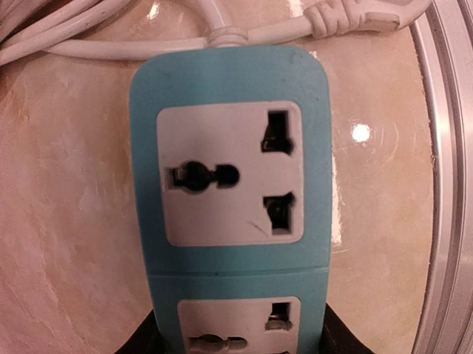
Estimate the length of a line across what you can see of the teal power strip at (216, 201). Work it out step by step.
Real size: about 4.7 cm
Edge pixels: (137, 203), (331, 199)
Size in the image = sqrt((331 - 137)^2 + (203 - 199)^2) = 194 px
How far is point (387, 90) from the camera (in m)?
0.087
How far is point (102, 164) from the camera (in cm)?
9.3
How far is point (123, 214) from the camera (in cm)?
9.6
